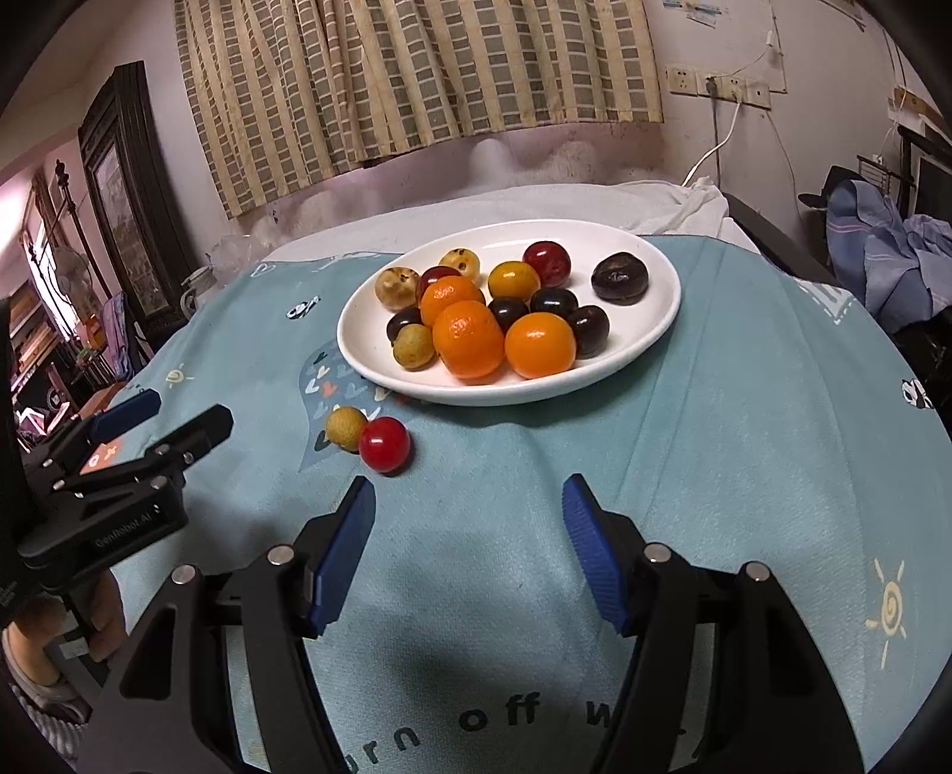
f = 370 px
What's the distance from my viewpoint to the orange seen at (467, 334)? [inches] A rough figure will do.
8 inches or so.
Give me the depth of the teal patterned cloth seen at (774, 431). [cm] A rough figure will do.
About 13 centimetres.
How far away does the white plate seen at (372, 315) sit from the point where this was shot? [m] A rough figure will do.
It's 0.30 metres away.
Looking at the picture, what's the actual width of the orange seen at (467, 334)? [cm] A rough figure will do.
4 centimetres or so.
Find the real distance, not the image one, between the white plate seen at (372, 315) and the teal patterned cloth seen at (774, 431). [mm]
That's roughly 294 millimetres.
